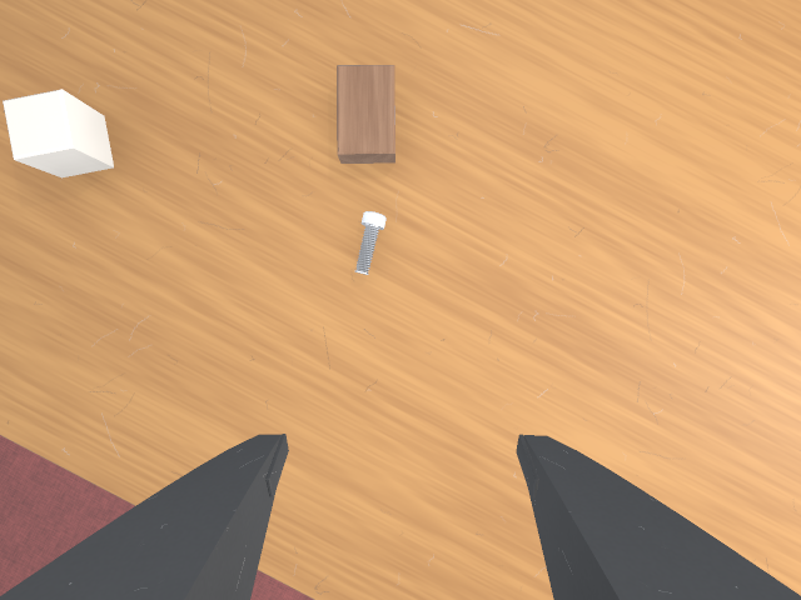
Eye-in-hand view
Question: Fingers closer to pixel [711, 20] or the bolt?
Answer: The bolt.

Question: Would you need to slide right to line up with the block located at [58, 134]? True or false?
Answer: False.

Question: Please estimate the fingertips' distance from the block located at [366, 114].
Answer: About 8.4 inches.

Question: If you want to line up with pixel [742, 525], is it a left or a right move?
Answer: Right.

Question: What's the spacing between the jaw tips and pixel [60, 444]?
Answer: About 11.3 inches.

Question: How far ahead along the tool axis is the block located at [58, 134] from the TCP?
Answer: About 6.8 inches.

